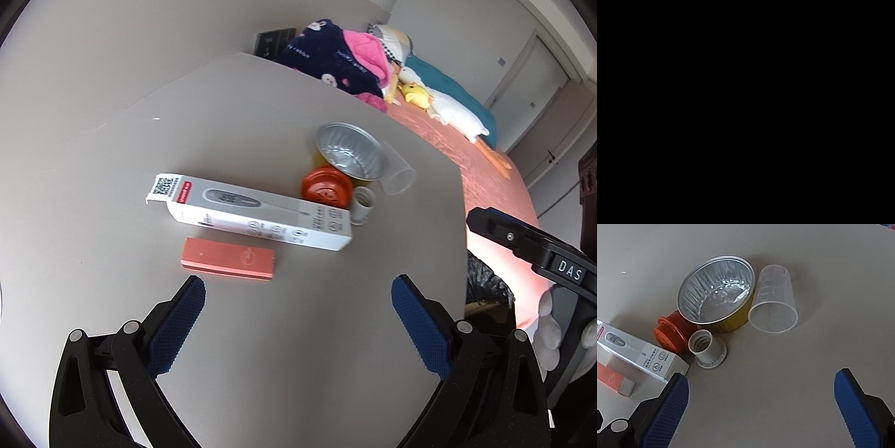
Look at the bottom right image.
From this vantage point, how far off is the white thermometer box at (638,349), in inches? 8.8in
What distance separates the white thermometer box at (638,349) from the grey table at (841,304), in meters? 0.207m
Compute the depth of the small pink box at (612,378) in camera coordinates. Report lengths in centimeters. 22.1cm
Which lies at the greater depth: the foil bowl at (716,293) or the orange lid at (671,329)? the foil bowl
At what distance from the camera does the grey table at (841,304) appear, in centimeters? 22.7cm
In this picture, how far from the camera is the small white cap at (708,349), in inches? 8.1in
